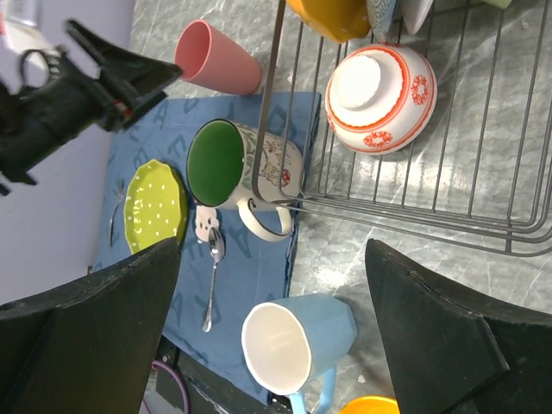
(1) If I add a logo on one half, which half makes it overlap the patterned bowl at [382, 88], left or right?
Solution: right
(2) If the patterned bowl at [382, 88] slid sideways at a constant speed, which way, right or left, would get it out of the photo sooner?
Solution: right
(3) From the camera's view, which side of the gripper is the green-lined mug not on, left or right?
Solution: right
